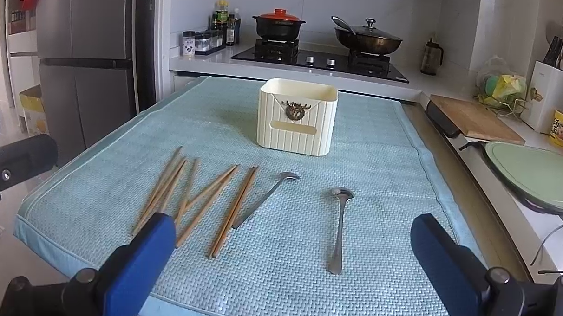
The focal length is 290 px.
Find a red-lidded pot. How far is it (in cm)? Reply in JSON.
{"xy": [277, 25], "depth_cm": 123.7}
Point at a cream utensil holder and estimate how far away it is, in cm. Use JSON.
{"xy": [295, 111], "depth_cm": 57.6}
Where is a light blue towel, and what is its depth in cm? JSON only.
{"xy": [269, 297], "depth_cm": 29.0}
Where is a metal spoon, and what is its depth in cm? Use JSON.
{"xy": [343, 195], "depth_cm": 47.8}
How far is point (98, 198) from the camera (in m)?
0.392
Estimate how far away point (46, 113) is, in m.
1.312
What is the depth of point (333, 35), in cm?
153.7
